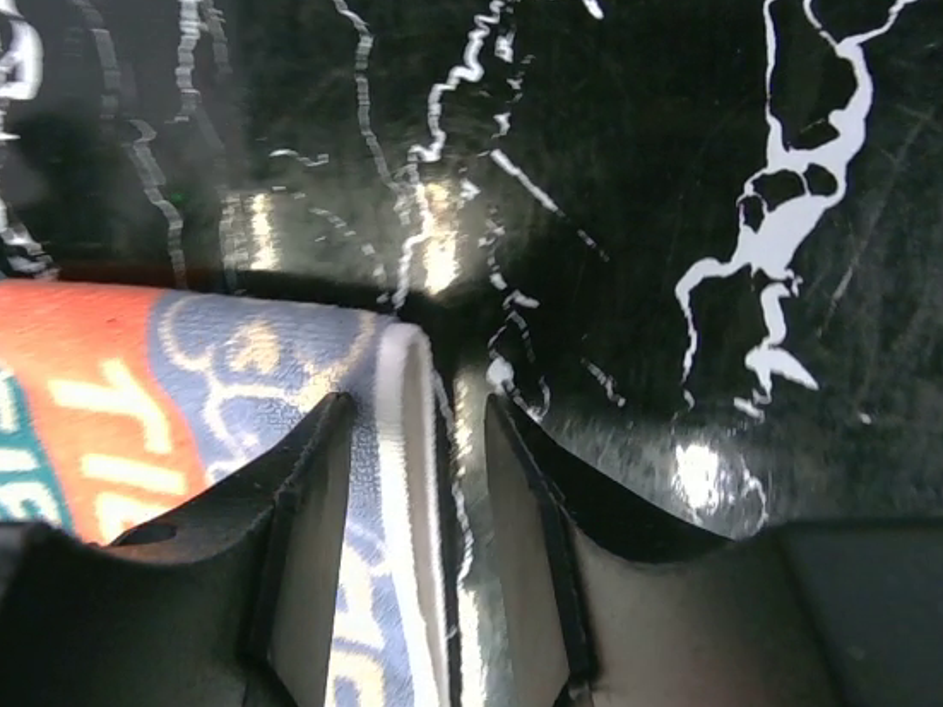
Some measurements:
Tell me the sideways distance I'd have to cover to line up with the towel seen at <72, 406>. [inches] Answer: 3.9 inches to the left
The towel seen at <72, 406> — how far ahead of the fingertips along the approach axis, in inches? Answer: 0.9 inches
